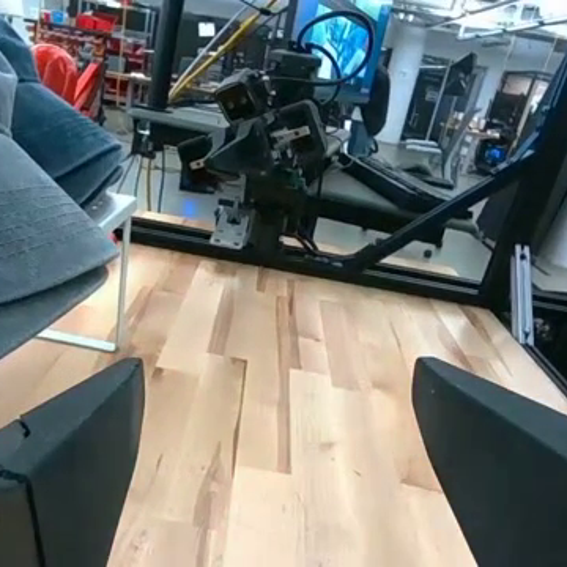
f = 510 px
### gripper has to go right for the hat at x=70, y=147?
A) No B) Yes
A

### How much more forward travel do the fingers need to be level with the hat at x=70, y=147?
A) 23.5 cm B) 37.4 cm C) 14.7 cm D) 9.2 cm
A

